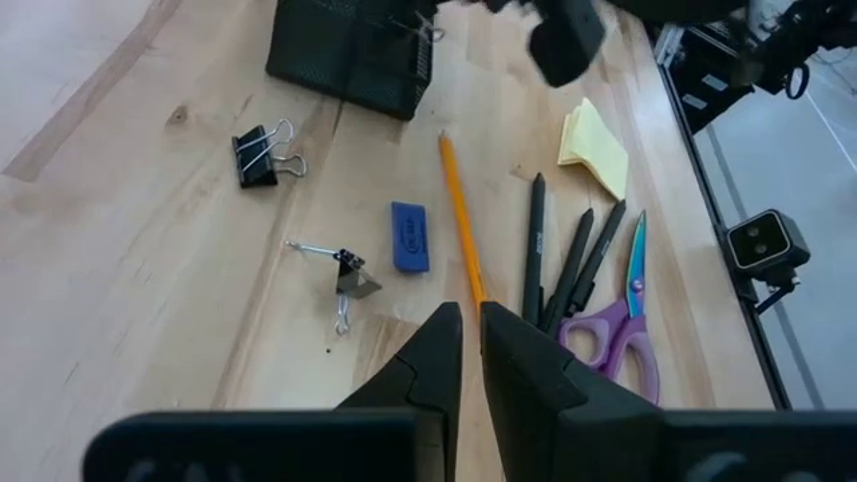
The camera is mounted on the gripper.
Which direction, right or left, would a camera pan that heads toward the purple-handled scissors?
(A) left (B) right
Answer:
B
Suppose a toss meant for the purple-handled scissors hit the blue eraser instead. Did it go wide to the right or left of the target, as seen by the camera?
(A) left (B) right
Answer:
A
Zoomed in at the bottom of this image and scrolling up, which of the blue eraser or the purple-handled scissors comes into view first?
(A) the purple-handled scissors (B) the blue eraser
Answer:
A
